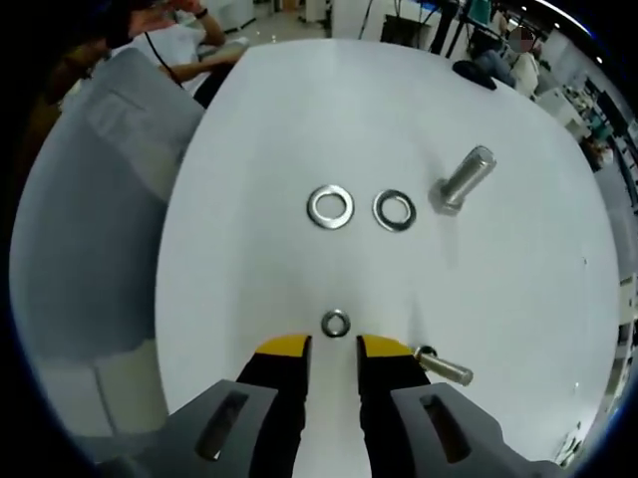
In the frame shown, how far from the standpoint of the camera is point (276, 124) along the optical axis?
186mm

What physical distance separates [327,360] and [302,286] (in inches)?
2.13

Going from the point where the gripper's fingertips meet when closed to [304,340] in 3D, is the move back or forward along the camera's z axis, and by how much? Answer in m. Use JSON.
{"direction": "back", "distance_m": 0.031}

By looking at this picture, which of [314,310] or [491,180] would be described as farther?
[491,180]

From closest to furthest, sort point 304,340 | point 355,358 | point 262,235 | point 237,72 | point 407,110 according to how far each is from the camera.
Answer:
point 304,340 → point 355,358 → point 262,235 → point 407,110 → point 237,72

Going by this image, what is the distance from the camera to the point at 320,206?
0.518ft

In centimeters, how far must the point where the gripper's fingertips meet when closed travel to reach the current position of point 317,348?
1.3

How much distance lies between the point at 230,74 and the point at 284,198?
0.282 meters

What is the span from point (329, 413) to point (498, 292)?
169 millimetres

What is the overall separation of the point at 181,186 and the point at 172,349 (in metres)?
0.150

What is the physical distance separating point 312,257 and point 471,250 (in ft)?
0.427

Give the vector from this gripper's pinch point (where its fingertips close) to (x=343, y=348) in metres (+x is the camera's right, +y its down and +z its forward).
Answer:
(0.007, 0.008, 0.002)

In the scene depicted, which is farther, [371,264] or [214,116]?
[214,116]

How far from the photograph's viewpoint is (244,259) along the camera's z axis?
0.478 feet

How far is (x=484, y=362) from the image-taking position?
118 millimetres

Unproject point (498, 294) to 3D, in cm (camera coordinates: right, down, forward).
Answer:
(15.0, 4.5, 13.5)

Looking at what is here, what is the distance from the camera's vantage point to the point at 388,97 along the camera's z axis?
0.204 m

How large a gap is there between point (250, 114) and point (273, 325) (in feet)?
0.708

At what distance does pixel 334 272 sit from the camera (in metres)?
0.143

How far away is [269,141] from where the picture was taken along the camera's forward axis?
0.588 feet

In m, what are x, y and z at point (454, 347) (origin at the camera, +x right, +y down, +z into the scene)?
(0.096, 0.079, 0.125)

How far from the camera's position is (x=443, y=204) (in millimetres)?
150

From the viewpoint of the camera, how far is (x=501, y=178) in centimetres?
17.2

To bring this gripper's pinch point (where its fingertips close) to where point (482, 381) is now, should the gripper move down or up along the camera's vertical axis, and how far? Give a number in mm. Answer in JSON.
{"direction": "down", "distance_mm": 57}

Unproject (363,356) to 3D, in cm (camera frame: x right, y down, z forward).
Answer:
(1.6, 5.0, 8.3)

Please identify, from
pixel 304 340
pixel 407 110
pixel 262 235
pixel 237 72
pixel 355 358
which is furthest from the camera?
pixel 237 72

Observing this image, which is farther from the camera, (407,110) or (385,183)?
(407,110)
